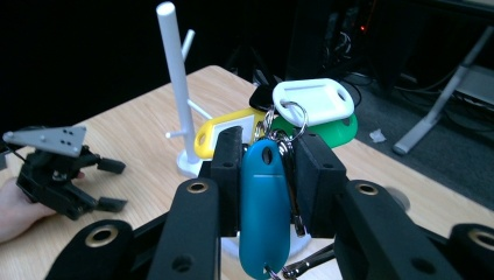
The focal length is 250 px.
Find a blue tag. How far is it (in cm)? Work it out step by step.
Pixel: (265, 200)
Endpoints: (240, 209), (289, 209)
Size in the image = 289 - 240 = 49 px
Physical size ≈ 1.7 cm
Distance from the camera = focal length * physical size / size in the image = 250 * 1.7 / 49 = 8.7 cm
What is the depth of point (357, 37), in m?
1.840
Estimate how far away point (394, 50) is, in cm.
146.0
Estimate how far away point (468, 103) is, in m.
1.664
